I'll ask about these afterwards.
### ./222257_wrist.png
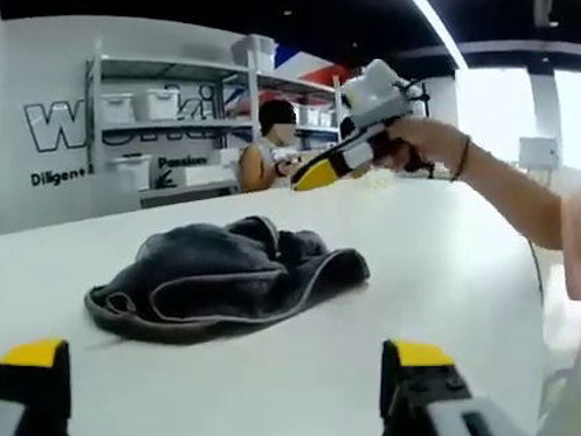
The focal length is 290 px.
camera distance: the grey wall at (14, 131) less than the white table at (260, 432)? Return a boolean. false
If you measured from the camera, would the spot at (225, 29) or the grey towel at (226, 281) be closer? grey towel at (226, 281)
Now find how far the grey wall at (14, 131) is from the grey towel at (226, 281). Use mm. 2543
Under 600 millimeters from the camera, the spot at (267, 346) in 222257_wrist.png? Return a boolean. true
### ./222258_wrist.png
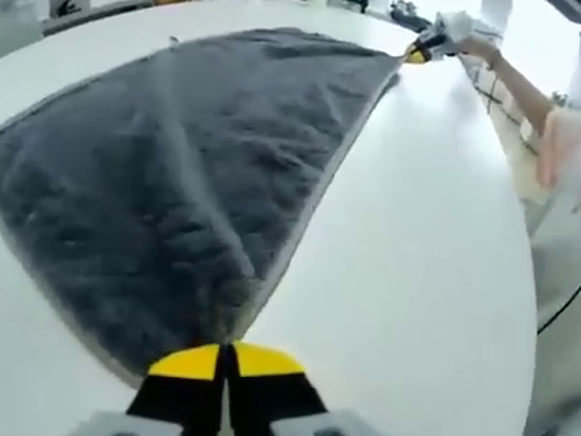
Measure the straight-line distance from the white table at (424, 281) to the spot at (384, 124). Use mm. 209
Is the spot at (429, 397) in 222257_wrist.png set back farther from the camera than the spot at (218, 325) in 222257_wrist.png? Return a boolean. false
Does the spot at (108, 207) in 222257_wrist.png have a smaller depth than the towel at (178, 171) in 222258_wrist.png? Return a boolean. false
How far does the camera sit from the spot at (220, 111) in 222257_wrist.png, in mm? 3089
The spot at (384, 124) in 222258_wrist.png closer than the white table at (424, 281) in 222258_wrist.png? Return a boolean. false
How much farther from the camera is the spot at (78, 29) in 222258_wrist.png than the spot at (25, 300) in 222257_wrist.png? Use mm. 270
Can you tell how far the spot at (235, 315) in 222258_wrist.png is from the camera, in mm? 129
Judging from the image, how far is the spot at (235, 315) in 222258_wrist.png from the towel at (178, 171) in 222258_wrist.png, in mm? 102
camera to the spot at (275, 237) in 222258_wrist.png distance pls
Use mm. 169
